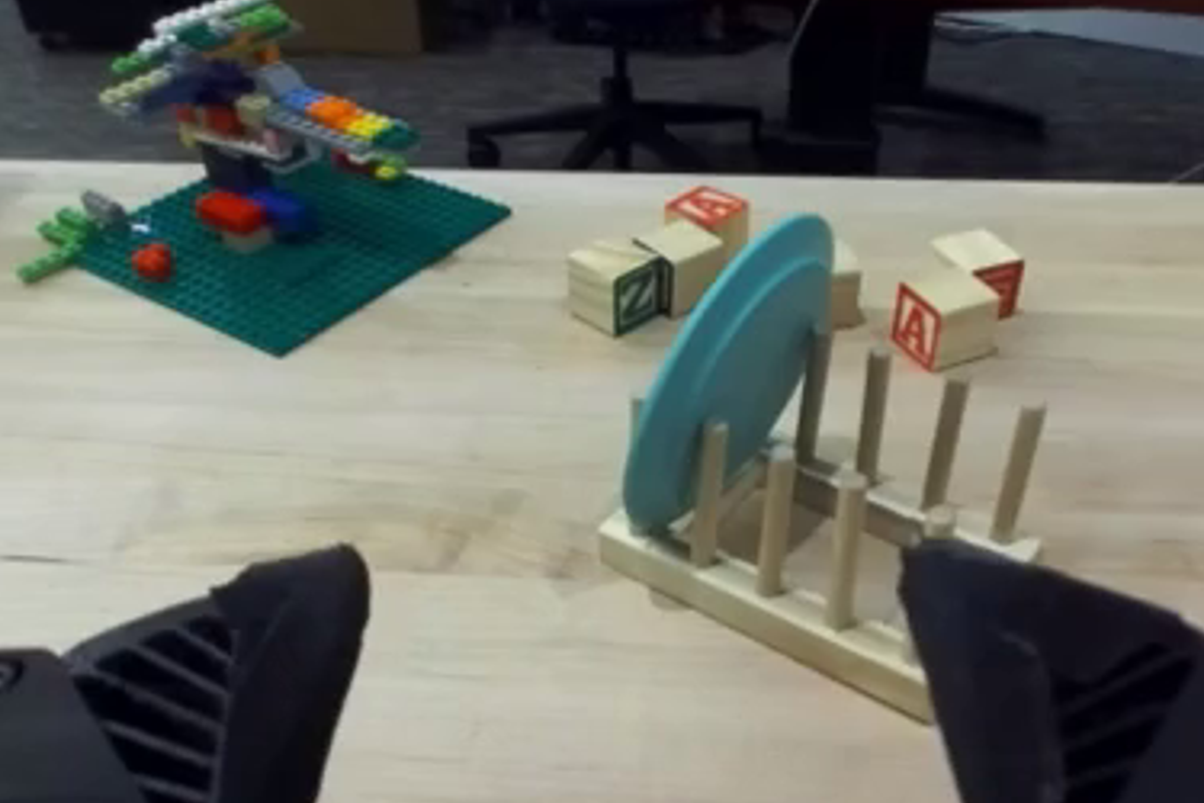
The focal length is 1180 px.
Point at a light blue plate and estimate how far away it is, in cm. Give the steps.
Pixel: (730, 370)
Edges: (653, 528), (808, 217)
Span in pixels = √((808 − 653)² + (528 − 217)²) = 347 px
True span ≈ 10.5 cm
Depth = focal length × true span ÷ span in pixels = 1180 × 10.5 ÷ 347 = 35.7 cm
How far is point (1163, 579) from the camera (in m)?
0.399
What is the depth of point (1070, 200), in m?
0.612
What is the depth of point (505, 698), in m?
0.363
